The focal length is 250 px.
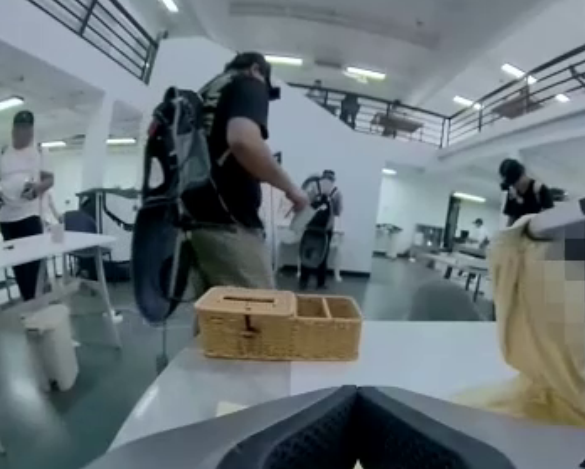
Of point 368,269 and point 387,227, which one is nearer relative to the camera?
point 368,269

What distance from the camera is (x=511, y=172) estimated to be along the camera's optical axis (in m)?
1.617

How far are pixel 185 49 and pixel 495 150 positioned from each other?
5.291m

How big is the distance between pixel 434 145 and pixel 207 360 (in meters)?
6.269

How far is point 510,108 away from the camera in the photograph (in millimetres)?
3154

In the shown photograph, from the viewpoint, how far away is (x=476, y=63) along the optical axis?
4665 millimetres

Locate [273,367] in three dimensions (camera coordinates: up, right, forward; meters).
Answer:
(-0.237, -0.043, 0.428)

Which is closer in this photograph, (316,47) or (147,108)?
(147,108)

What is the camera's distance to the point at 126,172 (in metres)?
5.097

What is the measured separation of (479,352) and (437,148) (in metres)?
5.975

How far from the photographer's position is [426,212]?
6131 millimetres

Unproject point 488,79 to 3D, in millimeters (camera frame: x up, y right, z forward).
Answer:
(4385, 4927, 5026)

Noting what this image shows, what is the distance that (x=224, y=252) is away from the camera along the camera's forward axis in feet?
3.158

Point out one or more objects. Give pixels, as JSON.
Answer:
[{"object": "lifted cloth", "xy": [547, 323]}]

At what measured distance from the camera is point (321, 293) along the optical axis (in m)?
3.078

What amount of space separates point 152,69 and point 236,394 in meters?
5.151

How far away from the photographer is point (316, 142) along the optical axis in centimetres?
383.3

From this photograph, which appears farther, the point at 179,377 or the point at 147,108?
the point at 147,108
